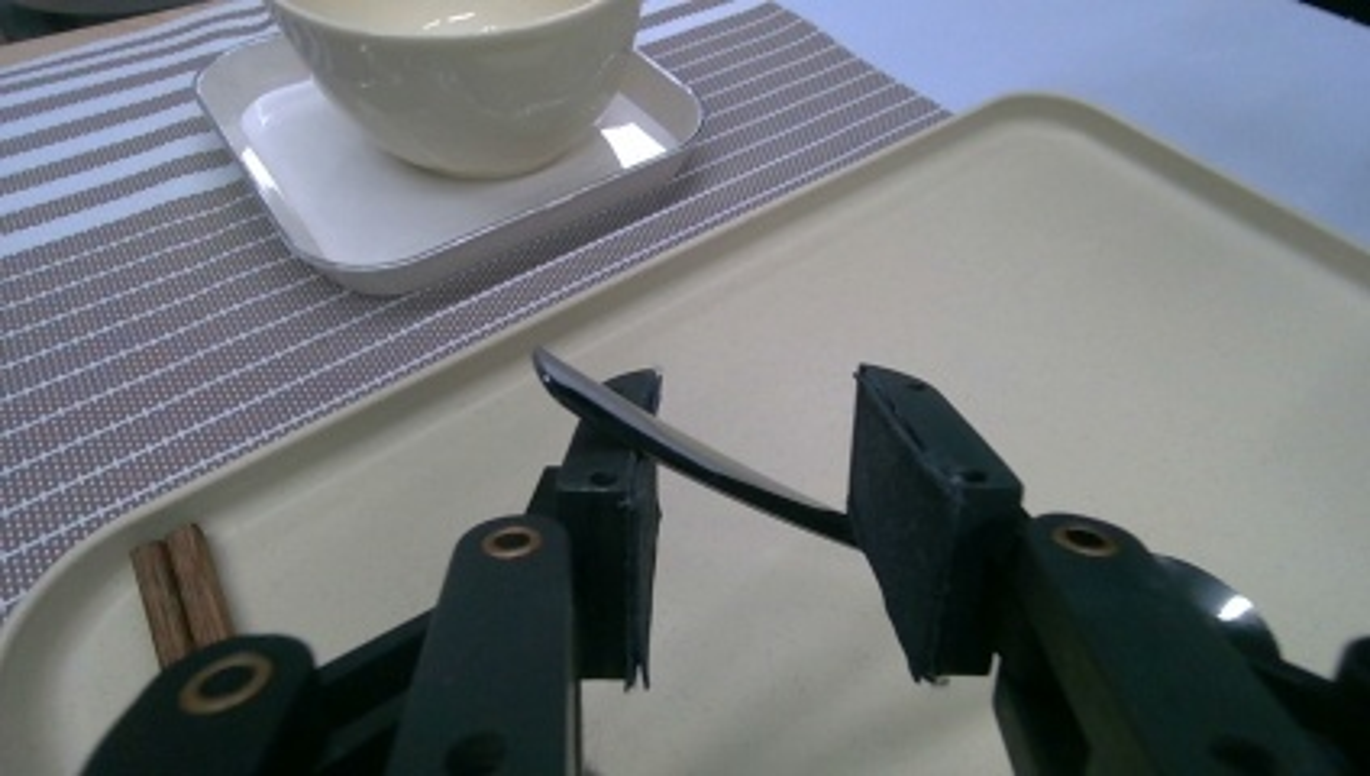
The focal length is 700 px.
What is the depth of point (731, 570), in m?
0.167
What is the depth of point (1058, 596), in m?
0.062
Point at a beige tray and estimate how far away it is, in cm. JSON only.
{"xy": [1029, 263], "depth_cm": 24.0}
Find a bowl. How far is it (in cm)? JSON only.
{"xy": [473, 82], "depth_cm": 19.6}
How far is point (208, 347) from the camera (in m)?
0.202
